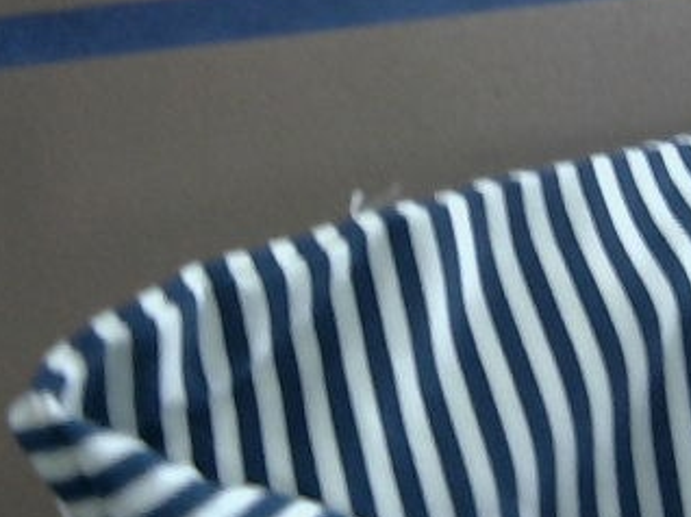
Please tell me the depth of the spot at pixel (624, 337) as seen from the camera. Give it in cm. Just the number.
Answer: 16.0
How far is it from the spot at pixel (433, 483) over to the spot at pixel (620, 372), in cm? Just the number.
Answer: 3.4
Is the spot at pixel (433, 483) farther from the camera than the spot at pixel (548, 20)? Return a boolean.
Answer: False
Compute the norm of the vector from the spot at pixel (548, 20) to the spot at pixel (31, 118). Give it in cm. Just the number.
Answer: 9.4
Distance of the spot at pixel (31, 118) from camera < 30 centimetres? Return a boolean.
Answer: True
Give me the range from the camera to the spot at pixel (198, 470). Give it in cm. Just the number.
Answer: 15.7
